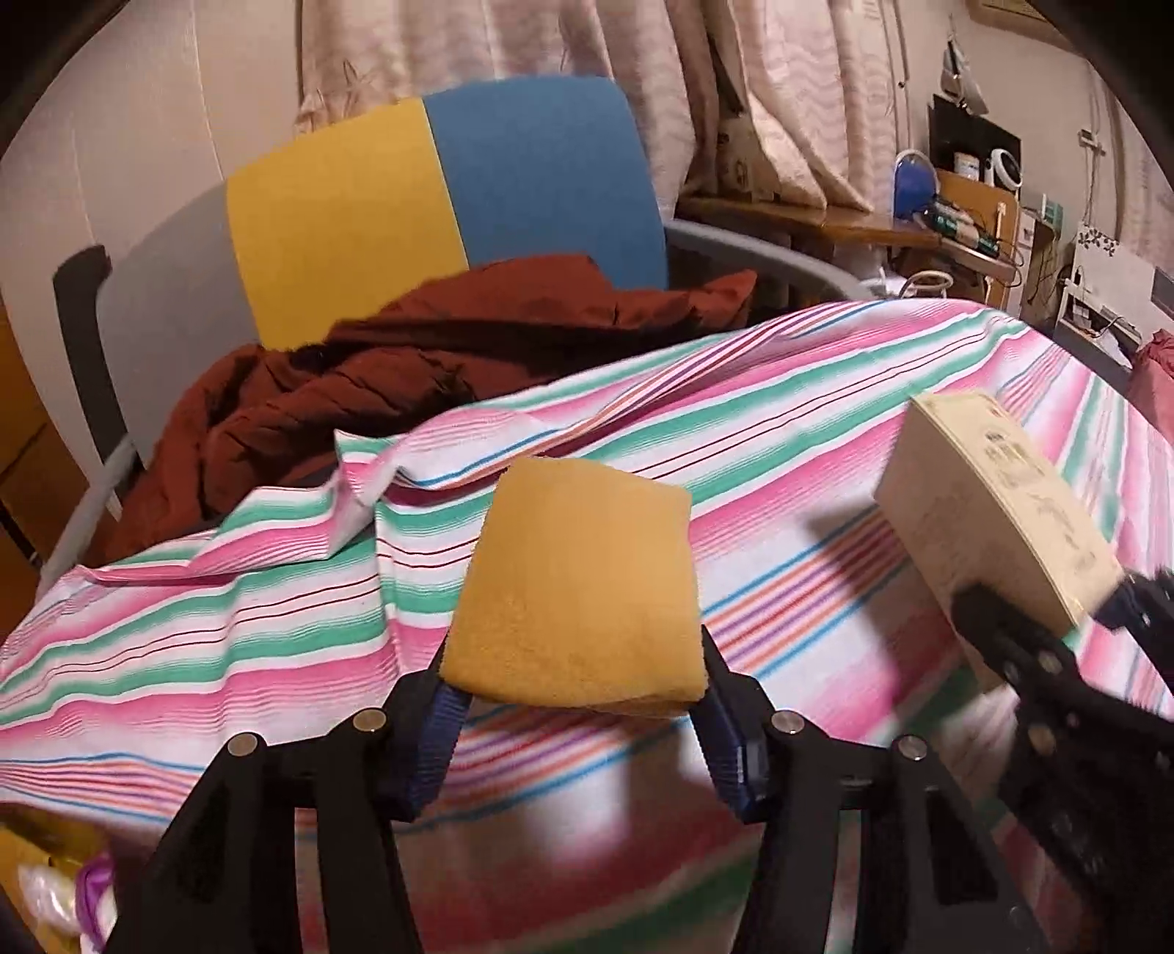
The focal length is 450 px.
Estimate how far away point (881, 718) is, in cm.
11.1
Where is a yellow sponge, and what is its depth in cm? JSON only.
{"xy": [577, 607], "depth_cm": 9.2}
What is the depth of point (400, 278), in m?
0.62
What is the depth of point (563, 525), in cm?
10.5
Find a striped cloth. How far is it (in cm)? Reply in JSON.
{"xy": [569, 833], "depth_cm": 10.2}
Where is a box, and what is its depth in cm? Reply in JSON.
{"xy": [952, 468], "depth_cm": 10.6}
